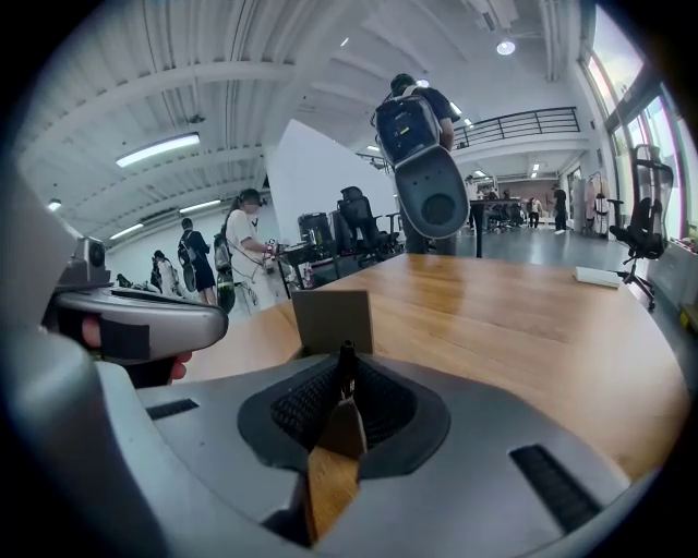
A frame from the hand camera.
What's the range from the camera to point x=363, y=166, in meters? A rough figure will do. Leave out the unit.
4.1
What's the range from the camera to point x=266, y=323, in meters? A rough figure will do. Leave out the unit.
0.4
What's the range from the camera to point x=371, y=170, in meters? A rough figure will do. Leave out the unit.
4.3
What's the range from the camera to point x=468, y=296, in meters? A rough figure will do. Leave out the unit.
0.4
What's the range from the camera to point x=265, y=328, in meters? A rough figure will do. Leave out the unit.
0.4
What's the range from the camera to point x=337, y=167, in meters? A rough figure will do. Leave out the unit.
3.5
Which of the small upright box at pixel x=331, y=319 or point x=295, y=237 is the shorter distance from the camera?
small upright box at pixel x=331, y=319
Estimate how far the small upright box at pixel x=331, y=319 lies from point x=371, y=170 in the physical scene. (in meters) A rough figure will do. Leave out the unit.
5.3
